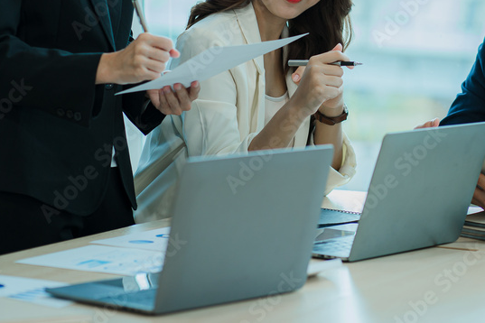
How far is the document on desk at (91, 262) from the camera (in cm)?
390.6
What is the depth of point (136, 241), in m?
4.014
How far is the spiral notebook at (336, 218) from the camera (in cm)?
418.6
